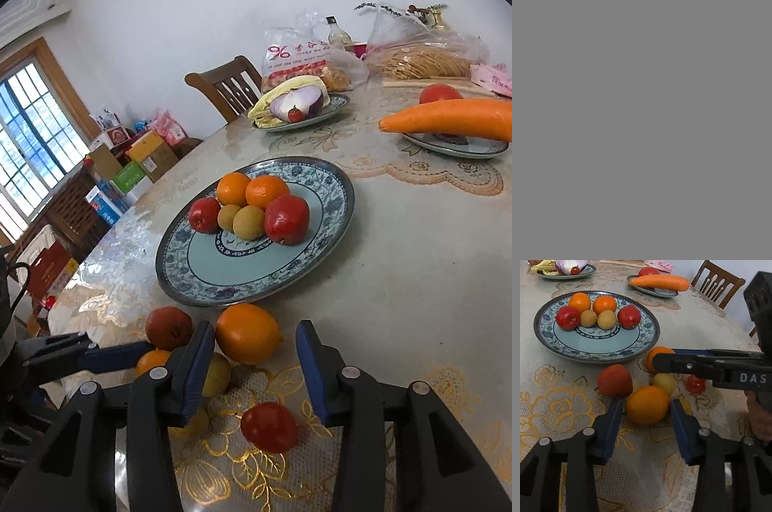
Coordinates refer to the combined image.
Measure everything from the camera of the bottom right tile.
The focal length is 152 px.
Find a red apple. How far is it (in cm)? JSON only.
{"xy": [615, 380], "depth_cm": 12.2}
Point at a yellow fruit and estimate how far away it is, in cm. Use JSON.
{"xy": [664, 383], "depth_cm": 14.3}
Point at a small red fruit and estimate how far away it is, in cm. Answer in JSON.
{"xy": [697, 384], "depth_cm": 16.0}
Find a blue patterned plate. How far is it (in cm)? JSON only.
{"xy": [569, 346], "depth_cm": 15.7}
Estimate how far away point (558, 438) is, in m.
0.097
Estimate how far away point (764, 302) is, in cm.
10.4
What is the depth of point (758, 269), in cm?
78.1
